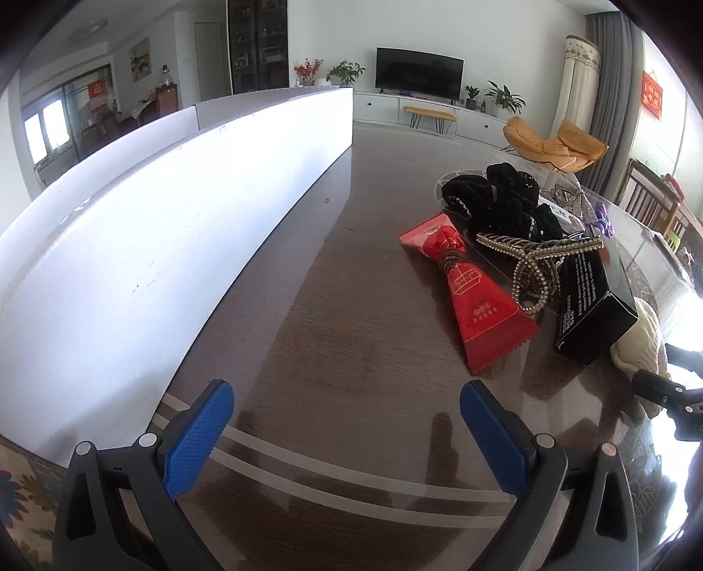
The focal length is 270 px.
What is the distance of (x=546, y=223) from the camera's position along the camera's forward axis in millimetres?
190

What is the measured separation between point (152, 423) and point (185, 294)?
7.8 centimetres

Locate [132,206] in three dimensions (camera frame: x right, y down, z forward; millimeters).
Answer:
(-85, -40, 78)

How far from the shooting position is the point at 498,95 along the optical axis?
1.73 meters

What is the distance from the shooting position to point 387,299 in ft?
0.58

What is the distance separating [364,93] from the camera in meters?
2.11

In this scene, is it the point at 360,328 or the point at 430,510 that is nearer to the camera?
the point at 430,510

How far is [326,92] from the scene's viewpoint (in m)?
0.23

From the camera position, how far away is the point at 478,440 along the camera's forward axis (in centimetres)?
8.9

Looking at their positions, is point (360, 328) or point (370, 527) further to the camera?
point (360, 328)

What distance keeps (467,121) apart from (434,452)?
290.7cm

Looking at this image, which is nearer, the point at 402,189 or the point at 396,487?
the point at 396,487

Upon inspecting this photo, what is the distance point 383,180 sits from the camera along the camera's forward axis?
0.984 feet

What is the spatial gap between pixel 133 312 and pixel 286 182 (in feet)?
0.58

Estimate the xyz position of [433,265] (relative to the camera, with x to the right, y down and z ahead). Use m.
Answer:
(0.068, -0.030, 0.199)

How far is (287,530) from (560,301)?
0.24m

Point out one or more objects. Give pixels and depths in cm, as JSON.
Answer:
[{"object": "white box", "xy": [145, 246], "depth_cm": 9.3}]

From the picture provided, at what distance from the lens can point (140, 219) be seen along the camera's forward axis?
0.09 meters
